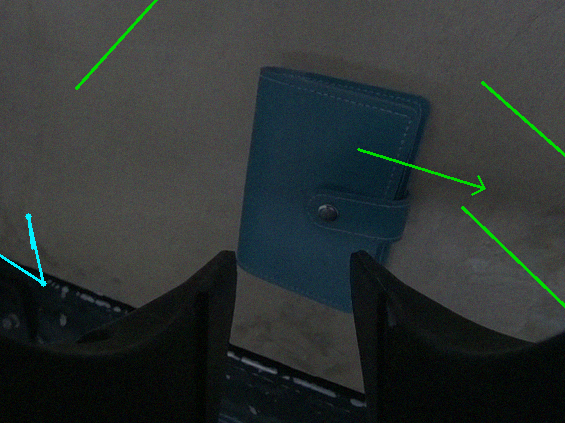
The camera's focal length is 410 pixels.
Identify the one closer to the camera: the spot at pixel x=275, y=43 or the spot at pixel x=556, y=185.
The spot at pixel x=556, y=185.
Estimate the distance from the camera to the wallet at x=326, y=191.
Approx. 18 centimeters.
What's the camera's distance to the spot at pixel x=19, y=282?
Approx. 34 centimeters.
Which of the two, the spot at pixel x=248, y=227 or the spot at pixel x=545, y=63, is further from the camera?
The spot at pixel x=248, y=227.
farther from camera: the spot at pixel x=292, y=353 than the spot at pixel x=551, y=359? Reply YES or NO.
YES.
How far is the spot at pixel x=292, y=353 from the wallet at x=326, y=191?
Approx. 13 centimeters.
